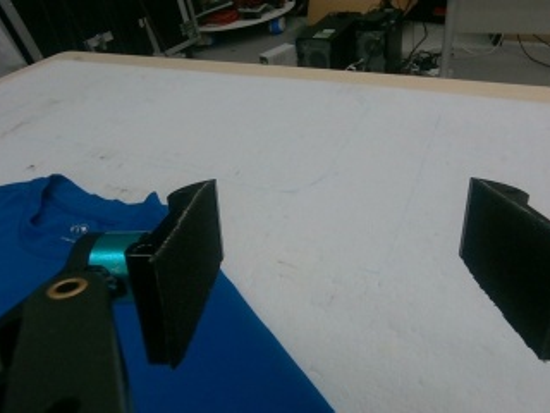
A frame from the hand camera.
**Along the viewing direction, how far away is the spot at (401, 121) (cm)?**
35.1 centimetres.

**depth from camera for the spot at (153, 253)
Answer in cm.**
7.6 centimetres.

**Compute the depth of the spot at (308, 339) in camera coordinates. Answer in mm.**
202 millimetres.

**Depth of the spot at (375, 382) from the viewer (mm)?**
178 millimetres.

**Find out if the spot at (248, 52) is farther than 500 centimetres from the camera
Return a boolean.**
False

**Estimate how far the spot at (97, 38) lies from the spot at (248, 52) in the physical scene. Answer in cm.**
98.2 centimetres.

